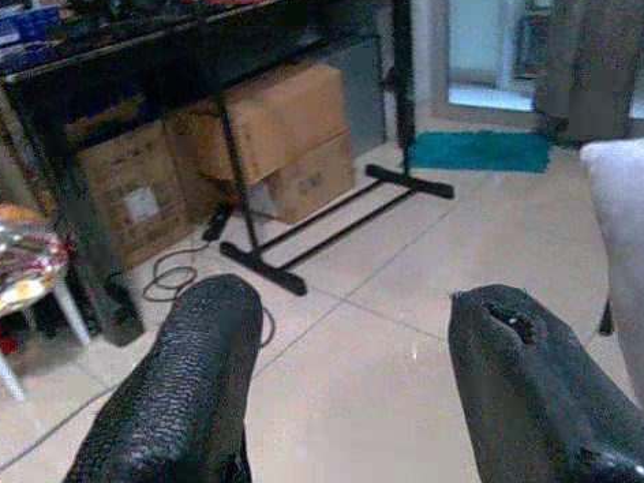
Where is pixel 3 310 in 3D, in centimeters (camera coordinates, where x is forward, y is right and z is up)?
(113.4, -65.4, -14.1)

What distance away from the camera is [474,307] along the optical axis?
0.280ft

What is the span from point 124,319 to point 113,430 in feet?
4.561

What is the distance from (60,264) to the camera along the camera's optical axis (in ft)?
3.963

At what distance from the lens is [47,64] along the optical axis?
107.8 cm

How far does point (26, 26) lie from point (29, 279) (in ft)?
1.958

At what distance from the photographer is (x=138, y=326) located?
1.381 meters

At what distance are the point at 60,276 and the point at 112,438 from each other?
4.242 ft

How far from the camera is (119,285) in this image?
4.360ft

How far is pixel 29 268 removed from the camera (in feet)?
3.827

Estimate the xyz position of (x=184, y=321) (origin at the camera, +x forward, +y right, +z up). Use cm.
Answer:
(7.7, -1.9, -1.1)

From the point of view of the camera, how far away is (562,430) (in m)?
0.063

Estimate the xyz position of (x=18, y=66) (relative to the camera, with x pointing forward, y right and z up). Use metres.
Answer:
(1.073, -0.579, 0.335)

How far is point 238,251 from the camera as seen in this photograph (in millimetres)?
1593

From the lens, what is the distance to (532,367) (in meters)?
0.071

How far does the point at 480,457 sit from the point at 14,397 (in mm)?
1409
